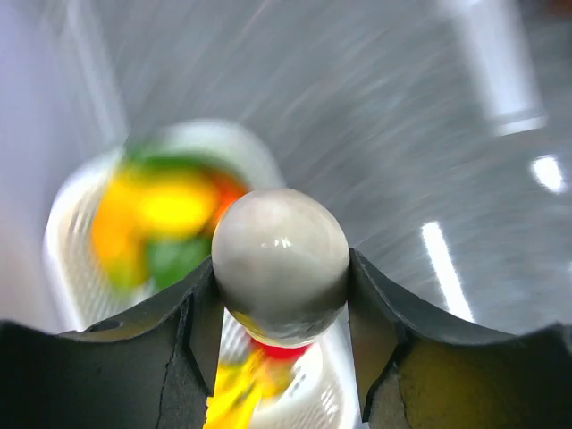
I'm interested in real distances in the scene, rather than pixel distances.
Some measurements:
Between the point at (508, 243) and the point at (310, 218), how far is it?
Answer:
approximately 37.8 cm
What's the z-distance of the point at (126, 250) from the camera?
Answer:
approximately 35.0 cm
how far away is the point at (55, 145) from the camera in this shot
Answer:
approximately 37.4 cm
